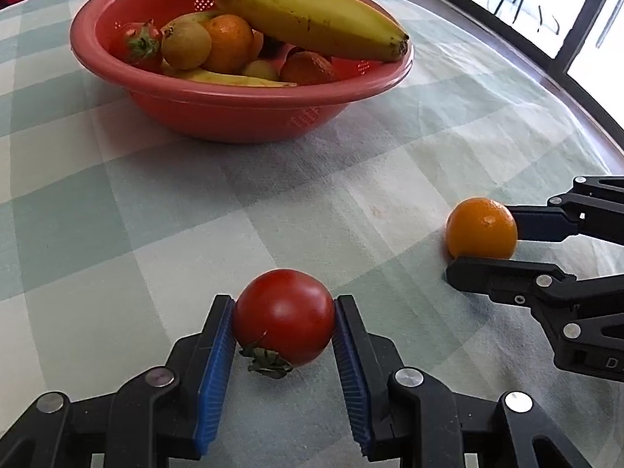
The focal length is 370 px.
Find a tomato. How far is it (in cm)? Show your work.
Pixel: (286, 309)
Edges: (239, 342), (331, 296)
Apparent span = sqrt((331 - 239)^2 + (342 - 296)^2) = 103 px
Actual span ≈ 3.1 cm
Distance from the camera = focal length * actual span / apparent span = 370 * 3.1 / 103 = 11.1 cm
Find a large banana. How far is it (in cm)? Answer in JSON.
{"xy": [312, 17], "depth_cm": 16.5}
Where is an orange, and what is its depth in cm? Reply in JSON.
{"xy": [482, 228], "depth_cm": 15.3}
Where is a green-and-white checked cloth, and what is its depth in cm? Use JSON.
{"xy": [23, 238], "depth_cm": 14.0}
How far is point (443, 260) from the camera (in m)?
0.172
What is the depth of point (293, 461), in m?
0.109
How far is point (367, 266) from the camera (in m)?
0.164
